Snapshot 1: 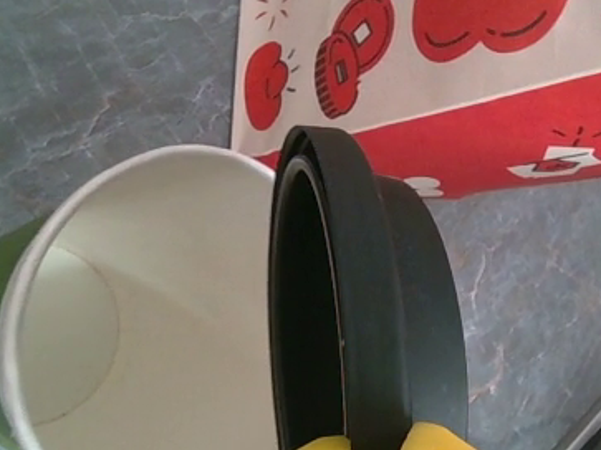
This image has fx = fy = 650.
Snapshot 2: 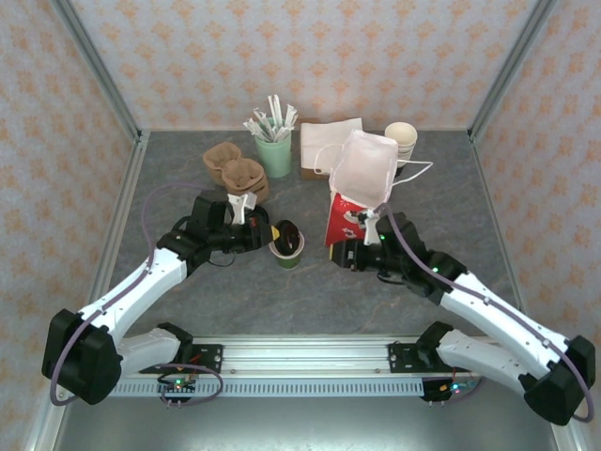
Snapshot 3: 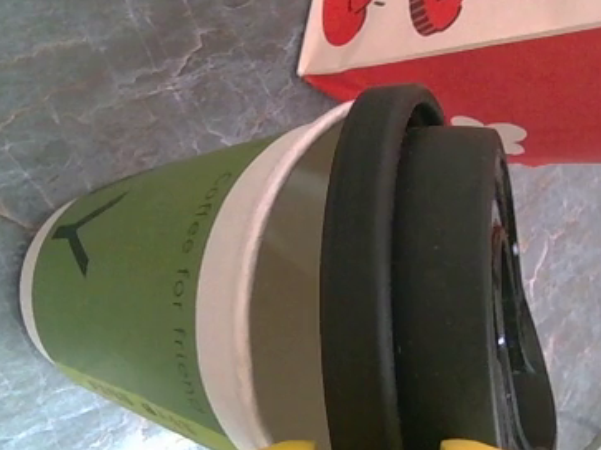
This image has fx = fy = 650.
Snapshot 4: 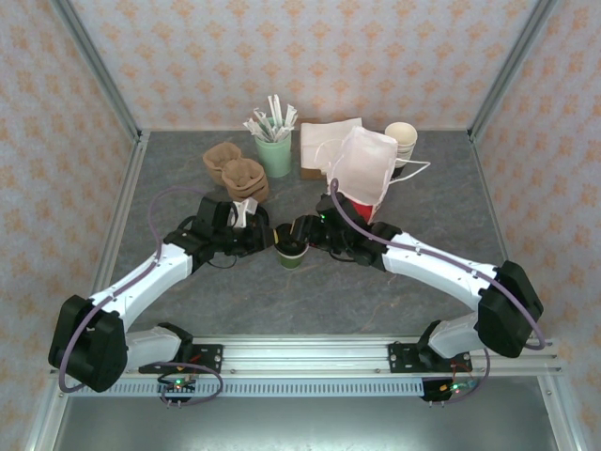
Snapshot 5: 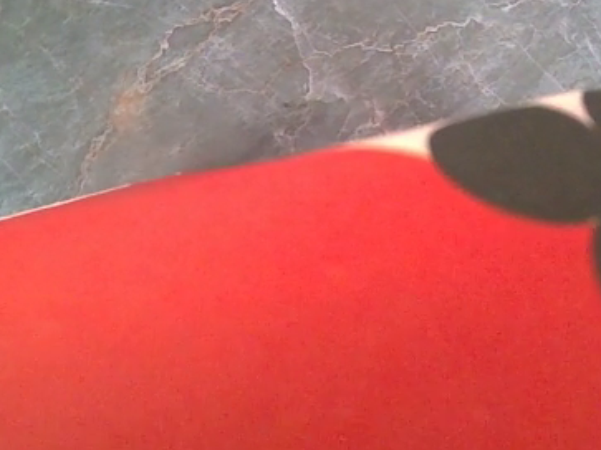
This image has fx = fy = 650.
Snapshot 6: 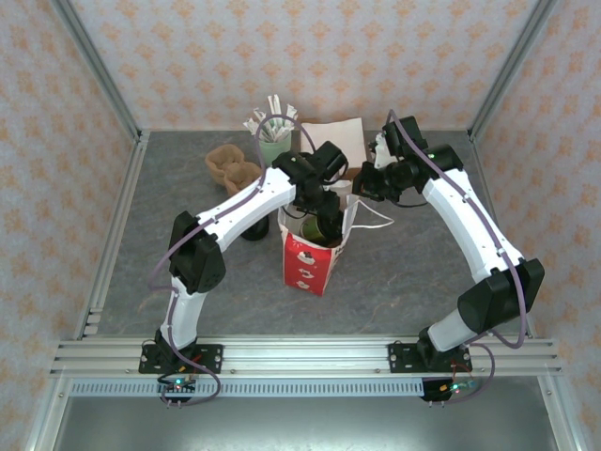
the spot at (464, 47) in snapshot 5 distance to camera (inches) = 8.9
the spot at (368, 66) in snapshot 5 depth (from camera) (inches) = 8.9
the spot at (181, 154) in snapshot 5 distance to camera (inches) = 9.0
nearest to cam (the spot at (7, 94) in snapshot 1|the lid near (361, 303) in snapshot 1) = lid near (361, 303) in snapshot 1
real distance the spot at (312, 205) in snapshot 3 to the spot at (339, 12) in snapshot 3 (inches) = 6.5
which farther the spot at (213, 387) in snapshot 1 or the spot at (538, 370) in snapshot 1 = spot at (538, 370) in snapshot 1
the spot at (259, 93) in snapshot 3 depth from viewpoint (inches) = 9.9
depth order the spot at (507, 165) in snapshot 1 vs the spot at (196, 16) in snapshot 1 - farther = spot at (196, 16) in snapshot 1
